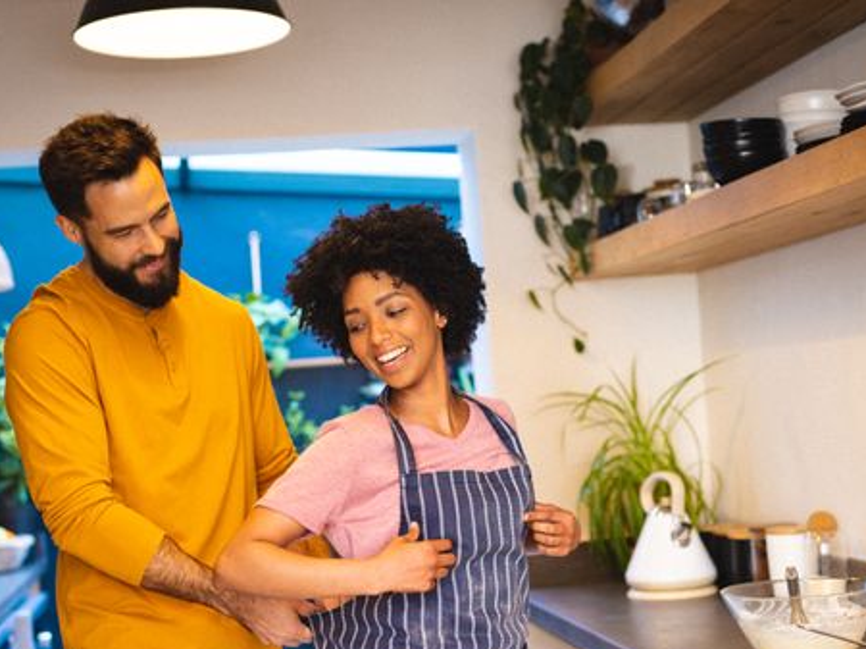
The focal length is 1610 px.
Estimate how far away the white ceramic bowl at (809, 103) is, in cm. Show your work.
Opposite edges: (777, 105), (838, 100)
True span ≈ 10.6 cm
Span in the image = √((838 - 777)² + (105 - 100)²) = 61 px
Depth = focal length · true span / span in the image = 1610 · 10.6 / 61 = 279.8 cm
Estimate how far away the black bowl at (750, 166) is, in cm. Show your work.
Opposite edges: (707, 169), (784, 158)
True span ≈ 14.0 cm
Span in the image = √((784 - 707)² + (169 - 158)²) = 78 px
Depth = focal length · true span / span in the image = 1610 · 14.0 / 78 = 289.0 cm
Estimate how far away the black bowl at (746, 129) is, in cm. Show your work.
Opposite edges: (700, 131), (782, 125)
True span ≈ 14.6 cm
Span in the image = √((782 - 700)² + (131 - 125)²) = 82 px
Depth = focal length · true span / span in the image = 1610 · 14.6 / 82 = 286.7 cm
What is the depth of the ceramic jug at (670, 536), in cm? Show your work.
Opposite edges: (669, 470), (669, 601)
True span ≈ 28.1 cm
Span in the image = 601 - 470 = 131 px
Depth = focal length · true span / span in the image = 1610 · 28.1 / 131 = 345.4 cm
